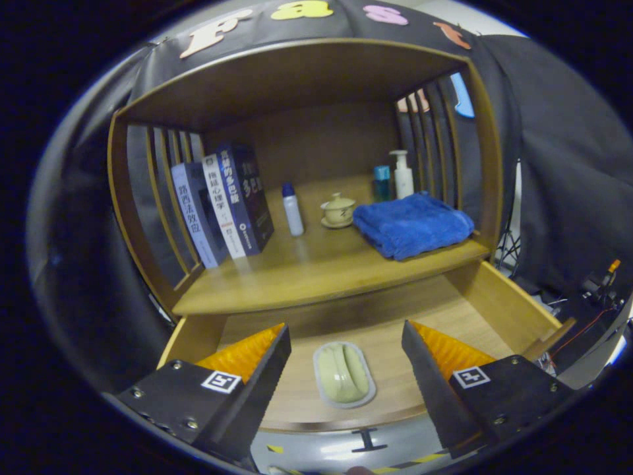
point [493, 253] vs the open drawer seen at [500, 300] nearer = the open drawer seen at [500, 300]
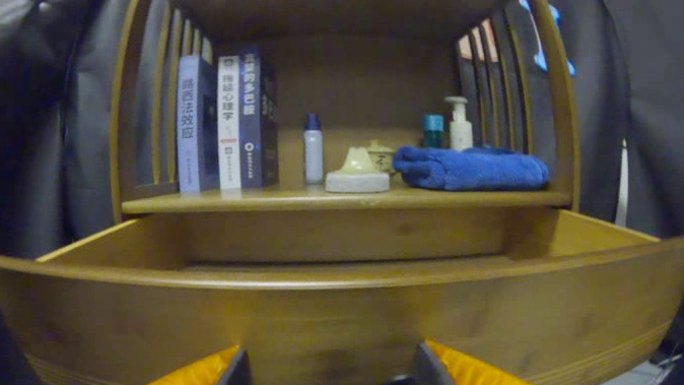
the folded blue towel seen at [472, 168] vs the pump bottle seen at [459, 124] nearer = the folded blue towel
